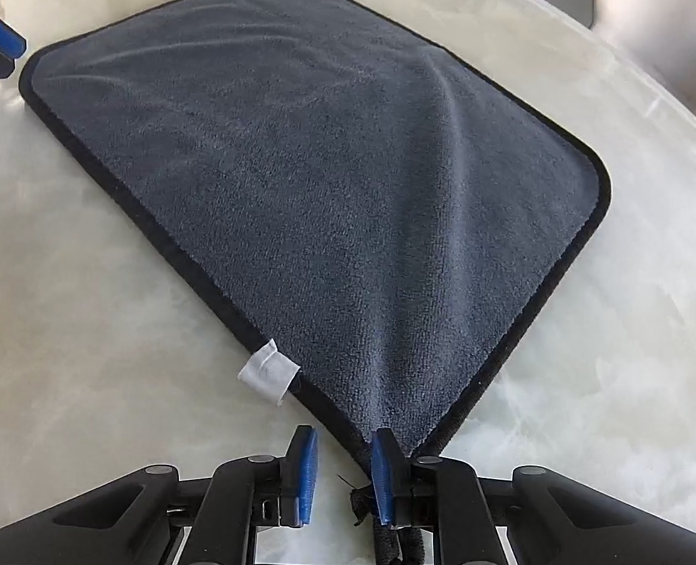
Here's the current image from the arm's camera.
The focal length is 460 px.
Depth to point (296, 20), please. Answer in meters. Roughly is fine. 0.35 m
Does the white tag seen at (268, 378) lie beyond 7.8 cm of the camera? yes
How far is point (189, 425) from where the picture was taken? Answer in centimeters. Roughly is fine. 18 cm
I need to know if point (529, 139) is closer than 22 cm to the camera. no
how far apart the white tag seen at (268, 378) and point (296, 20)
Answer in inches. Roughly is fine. 12 in
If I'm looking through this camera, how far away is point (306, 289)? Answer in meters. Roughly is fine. 0.21 m
